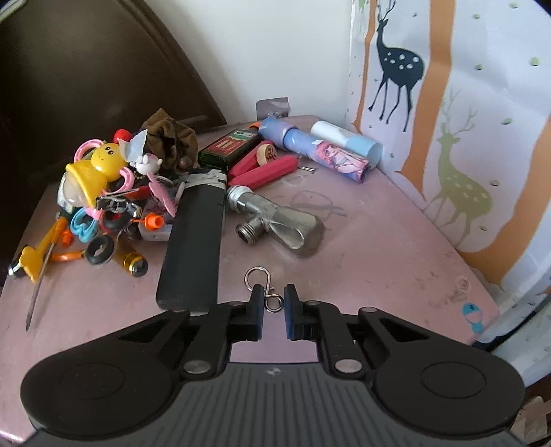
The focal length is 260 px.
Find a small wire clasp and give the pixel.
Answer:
(272, 303)

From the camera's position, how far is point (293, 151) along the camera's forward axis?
29.6 cm

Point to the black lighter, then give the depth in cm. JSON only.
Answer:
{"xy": [193, 241], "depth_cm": 17.4}

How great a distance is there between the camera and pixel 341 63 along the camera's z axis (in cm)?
35.9

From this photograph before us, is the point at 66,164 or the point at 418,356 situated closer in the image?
the point at 418,356

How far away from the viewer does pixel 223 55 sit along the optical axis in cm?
30.8

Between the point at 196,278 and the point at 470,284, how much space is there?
0.216 m

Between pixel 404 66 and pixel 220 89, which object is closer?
pixel 404 66

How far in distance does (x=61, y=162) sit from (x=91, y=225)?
219 millimetres

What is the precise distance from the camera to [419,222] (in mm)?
219

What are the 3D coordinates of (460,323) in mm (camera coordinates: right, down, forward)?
(141, 71, 146)

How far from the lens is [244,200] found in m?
0.216

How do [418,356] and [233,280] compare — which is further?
[233,280]

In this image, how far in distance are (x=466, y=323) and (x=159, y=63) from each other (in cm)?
42.7

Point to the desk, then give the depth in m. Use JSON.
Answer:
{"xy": [379, 248], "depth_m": 0.201}

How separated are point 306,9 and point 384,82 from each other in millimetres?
195

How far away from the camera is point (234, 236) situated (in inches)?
8.36

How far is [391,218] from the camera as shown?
223mm

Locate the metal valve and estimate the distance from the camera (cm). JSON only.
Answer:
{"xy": [276, 220], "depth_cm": 19.3}

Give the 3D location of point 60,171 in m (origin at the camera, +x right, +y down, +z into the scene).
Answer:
(-0.338, -0.091, 0.298)

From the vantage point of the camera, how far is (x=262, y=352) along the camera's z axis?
145 mm
